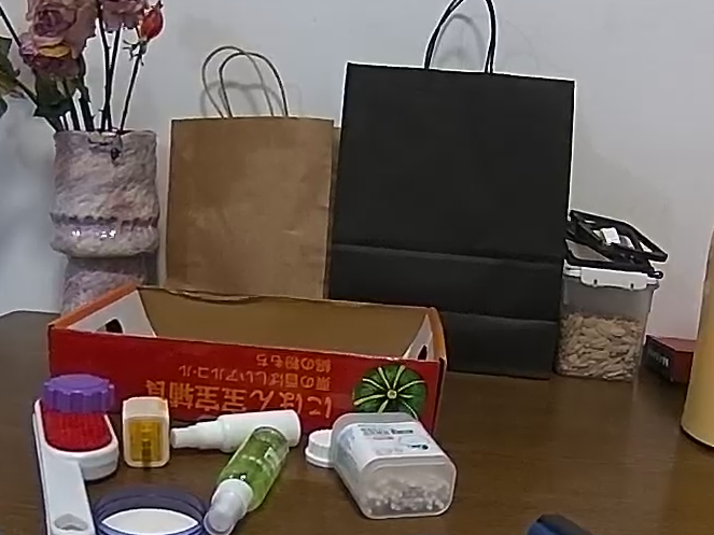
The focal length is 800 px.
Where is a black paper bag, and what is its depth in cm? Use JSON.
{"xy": [451, 173], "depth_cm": 81.6}
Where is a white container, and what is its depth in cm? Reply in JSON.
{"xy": [391, 465], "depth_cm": 48.6}
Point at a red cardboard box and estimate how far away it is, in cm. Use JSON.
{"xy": [211, 353], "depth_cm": 63.0}
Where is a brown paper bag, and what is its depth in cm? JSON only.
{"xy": [248, 183], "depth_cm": 90.8}
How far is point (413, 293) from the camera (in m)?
0.845
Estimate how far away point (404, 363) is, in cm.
60.8
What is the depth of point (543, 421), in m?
0.687
